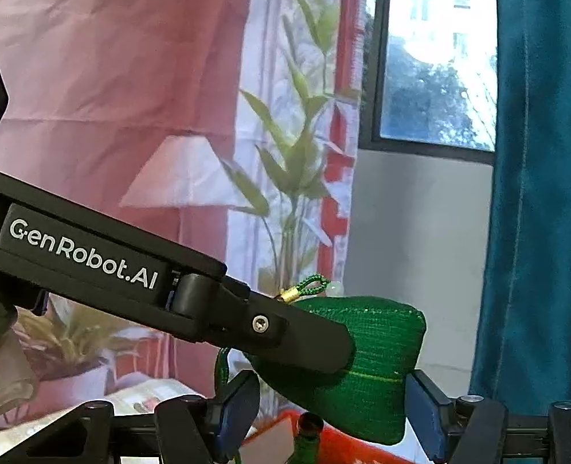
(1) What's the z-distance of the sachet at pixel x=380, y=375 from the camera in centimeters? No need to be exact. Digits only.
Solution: 13
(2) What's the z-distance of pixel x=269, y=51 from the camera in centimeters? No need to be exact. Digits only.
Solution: 80
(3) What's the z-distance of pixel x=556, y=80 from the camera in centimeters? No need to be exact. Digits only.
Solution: 32
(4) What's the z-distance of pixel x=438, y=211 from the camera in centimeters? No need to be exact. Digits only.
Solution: 189
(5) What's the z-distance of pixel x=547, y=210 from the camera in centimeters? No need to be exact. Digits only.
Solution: 34
